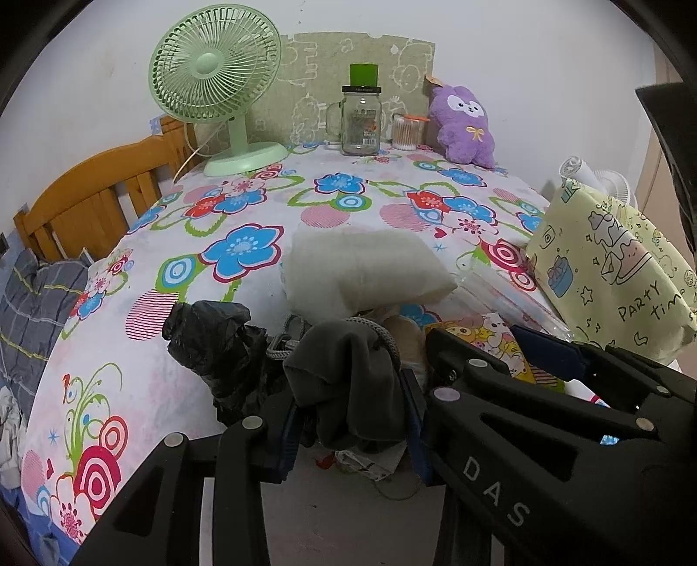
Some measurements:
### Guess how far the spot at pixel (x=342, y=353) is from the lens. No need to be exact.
~0.08 meters

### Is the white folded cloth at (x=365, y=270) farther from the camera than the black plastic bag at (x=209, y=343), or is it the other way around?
the white folded cloth

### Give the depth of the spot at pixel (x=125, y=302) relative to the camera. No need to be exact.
~0.18 meters

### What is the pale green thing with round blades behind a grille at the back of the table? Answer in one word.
Fan

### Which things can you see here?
I can see a green fan, a glass jar with a green lid, a small container, a purple plush toy, a white padded item, a black plastic bag, a grey cloth and a yellow printed box.

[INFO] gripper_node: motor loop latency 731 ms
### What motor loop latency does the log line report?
The log line reports a motor loop latency of 731 ms.

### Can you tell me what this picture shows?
A black gripper reaches over a table with a flowery cloth, where a dark grey cloth, a black plastic bag and other household items are lying.

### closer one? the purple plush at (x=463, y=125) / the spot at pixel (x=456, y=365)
the spot at pixel (x=456, y=365)

